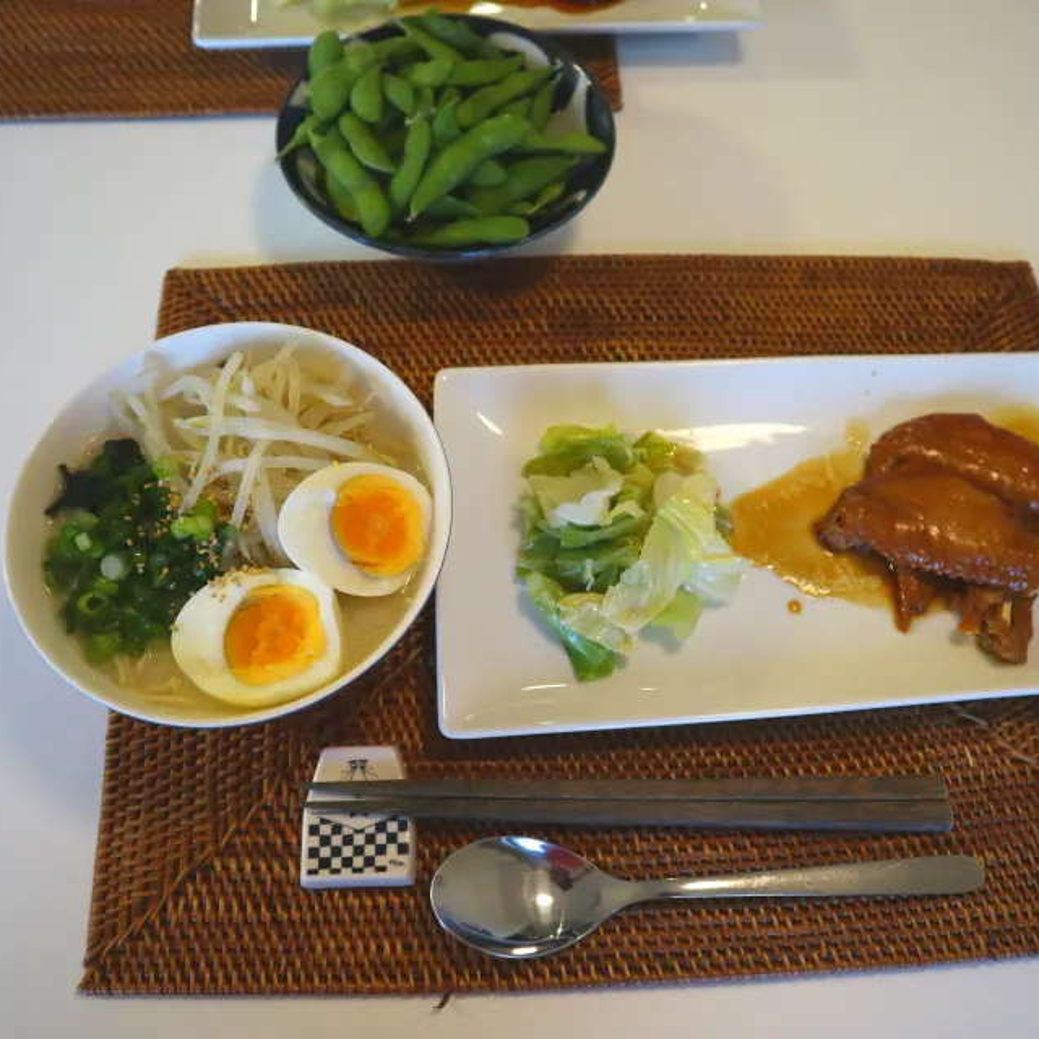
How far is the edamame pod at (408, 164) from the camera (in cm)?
49.5
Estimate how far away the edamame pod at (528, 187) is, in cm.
51.1
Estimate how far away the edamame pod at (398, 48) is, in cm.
52.1
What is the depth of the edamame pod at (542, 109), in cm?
52.7
